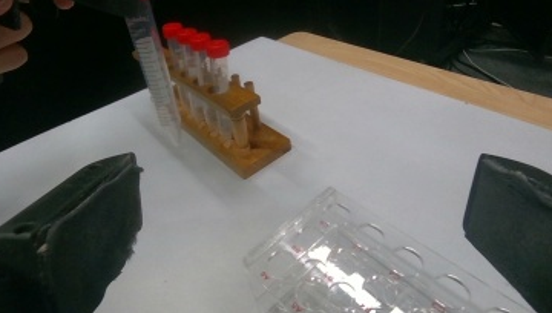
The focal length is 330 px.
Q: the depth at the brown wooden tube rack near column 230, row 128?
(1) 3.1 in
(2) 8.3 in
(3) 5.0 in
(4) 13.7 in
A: (4) 13.7 in
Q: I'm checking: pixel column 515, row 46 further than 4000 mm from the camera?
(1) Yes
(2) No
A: (2) No
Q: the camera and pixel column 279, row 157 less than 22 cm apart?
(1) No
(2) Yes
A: (1) No
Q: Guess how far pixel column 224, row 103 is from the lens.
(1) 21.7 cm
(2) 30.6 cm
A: (2) 30.6 cm
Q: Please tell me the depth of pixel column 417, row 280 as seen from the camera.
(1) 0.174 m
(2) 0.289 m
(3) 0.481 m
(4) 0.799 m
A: (1) 0.174 m
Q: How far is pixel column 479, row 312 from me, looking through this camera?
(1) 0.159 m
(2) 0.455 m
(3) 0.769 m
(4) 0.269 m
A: (1) 0.159 m
